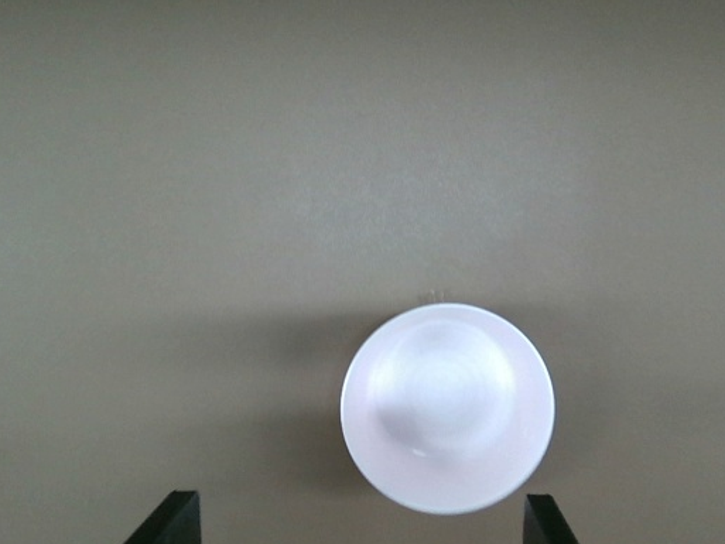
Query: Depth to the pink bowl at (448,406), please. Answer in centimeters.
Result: 34.0 cm
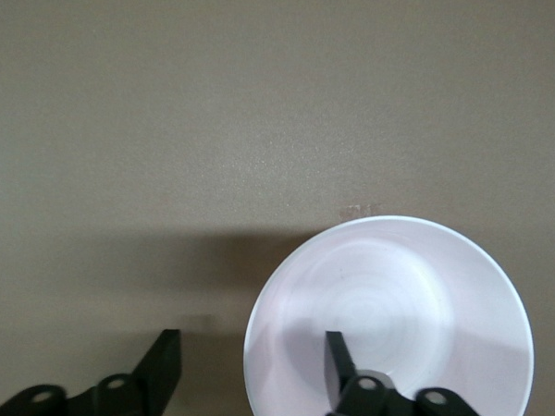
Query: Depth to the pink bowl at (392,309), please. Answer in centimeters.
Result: 18.8 cm
